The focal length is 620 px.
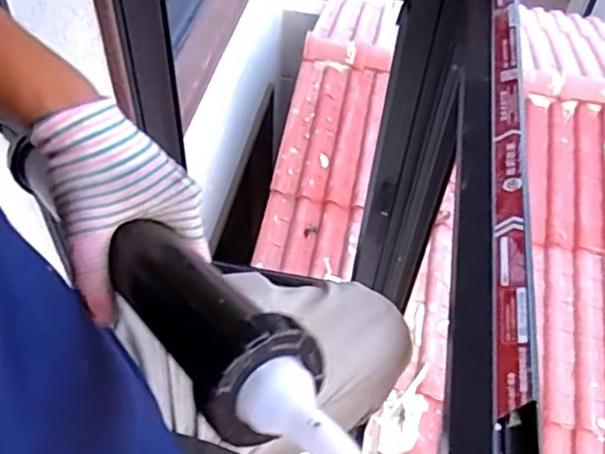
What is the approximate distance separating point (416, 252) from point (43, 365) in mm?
1391

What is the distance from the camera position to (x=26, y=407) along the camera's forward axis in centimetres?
27.7

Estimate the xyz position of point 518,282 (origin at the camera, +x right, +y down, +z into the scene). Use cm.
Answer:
(23.3, 6.0, 65.5)

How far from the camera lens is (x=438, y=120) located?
139.3 centimetres

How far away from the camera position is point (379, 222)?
162.9 cm

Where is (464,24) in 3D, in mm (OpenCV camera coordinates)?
(310, -384, 1199)

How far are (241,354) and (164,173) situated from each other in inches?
6.81

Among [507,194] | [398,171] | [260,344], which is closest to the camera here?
[260,344]

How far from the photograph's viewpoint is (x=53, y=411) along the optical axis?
0.294 m

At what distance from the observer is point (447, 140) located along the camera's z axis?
1.399 meters

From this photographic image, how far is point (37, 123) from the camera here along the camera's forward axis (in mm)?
387

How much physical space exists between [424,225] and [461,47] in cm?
48.3

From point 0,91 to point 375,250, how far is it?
52.84 inches

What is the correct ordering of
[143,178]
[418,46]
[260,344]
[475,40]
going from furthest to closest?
[418,46], [475,40], [143,178], [260,344]

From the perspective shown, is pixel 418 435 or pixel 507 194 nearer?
pixel 507 194

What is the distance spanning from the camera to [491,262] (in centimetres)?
71.3

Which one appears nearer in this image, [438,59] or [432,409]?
[438,59]

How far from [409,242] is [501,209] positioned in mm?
870

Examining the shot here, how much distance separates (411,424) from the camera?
276.0 centimetres

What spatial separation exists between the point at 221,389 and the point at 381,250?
1413 millimetres

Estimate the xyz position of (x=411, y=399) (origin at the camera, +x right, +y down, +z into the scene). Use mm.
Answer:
(509, 799, 2786)

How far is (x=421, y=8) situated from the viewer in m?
1.246

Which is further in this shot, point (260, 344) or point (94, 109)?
point (94, 109)
